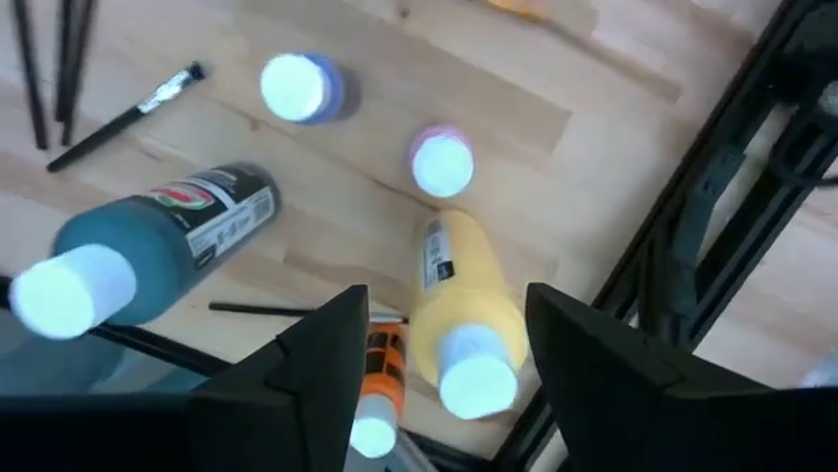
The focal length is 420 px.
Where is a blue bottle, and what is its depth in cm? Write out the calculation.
Location: (140, 247)
Opposite edges: (128, 198), (165, 310)
Apparent span = √((165 - 128)² + (310 - 198)²) = 118 px
Real span ≈ 4.7 cm
Distance = focal length · real span / apparent span = 420 · 4.7 / 118 = 16.7 cm
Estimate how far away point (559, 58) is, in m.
0.265
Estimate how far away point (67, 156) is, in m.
0.281
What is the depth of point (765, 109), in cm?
25.6
